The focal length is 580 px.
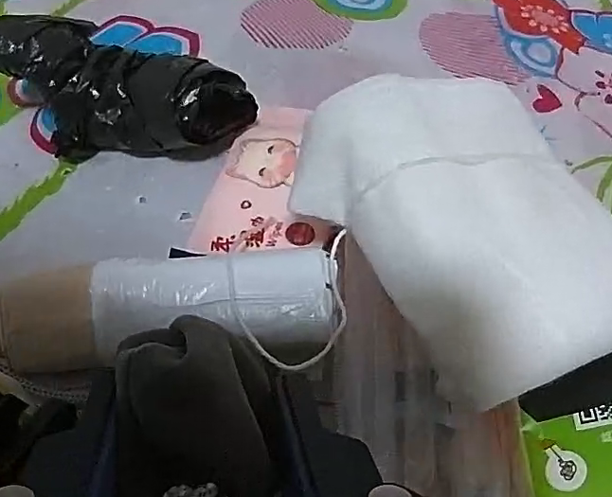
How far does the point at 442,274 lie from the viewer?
11.9 centimetres

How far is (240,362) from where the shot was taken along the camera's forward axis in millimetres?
112

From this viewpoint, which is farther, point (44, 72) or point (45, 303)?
point (44, 72)

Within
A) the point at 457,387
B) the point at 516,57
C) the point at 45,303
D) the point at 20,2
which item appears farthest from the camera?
the point at 20,2

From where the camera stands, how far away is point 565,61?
25.5cm

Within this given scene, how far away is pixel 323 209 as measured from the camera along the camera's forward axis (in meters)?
0.143

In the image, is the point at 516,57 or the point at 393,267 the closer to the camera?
the point at 393,267

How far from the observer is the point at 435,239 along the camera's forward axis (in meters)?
0.121

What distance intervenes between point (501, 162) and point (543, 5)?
208 mm

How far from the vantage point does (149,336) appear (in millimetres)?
116

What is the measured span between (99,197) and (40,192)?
0.023 meters

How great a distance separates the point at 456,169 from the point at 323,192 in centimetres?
3.3

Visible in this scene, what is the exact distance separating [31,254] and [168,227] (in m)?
0.047

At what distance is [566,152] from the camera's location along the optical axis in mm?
215

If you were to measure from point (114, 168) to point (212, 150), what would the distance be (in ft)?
0.120

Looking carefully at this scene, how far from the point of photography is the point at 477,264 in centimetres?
11.8

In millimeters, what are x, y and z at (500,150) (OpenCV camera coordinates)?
(51, -24, 144)

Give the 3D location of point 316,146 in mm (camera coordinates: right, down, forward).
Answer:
(3, -26, 146)

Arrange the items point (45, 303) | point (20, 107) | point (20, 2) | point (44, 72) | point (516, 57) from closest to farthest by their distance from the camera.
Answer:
1. point (45, 303)
2. point (44, 72)
3. point (20, 107)
4. point (516, 57)
5. point (20, 2)

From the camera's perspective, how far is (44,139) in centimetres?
21.0

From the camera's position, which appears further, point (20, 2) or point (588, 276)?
point (20, 2)

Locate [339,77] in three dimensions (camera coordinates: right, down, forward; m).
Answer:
(0.015, -0.071, 0.236)

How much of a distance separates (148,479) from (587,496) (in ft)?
0.318
